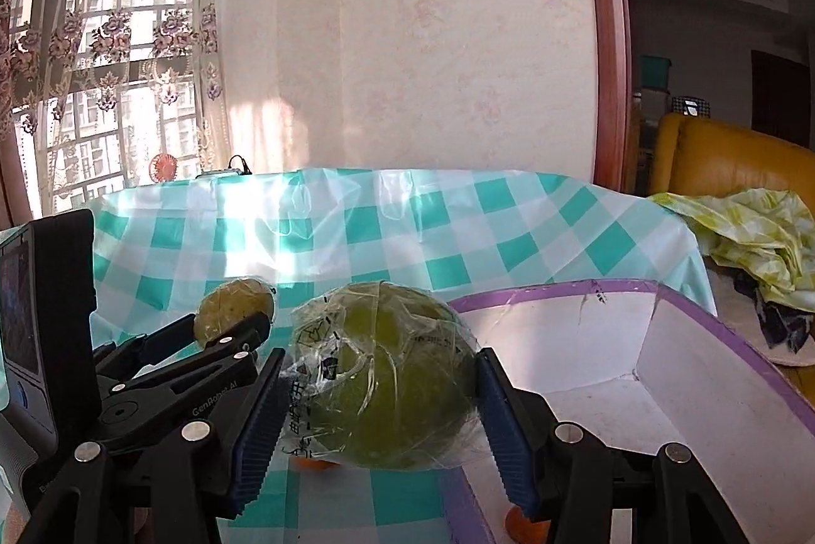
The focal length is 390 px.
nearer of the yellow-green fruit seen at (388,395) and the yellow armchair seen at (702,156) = yellow-green fruit
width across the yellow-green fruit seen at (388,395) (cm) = 4.4
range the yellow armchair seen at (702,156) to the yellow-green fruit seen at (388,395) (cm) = 144.5
